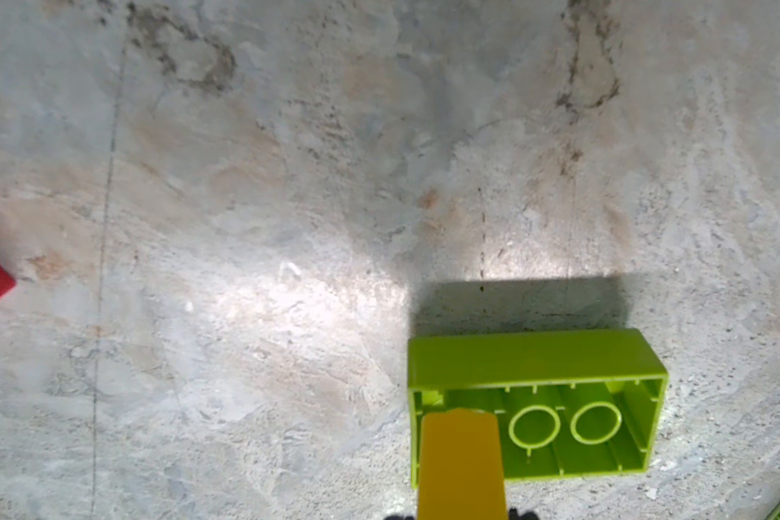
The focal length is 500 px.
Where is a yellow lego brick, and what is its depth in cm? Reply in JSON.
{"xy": [461, 515], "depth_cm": 8.2}
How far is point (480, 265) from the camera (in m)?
0.13
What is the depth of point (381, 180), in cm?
12.2
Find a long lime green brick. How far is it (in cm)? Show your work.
Location: (575, 389)
Endpoints: (410, 411), (662, 400)
Size in the image = √((662 - 410)² + (411 - 400)²) = 252 px
Actual size ≈ 6.5 cm
Distance from the camera = focal length × actual size / size in the image = 500 × 6.5 / 252 = 12.9 cm
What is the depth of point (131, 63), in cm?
10.7
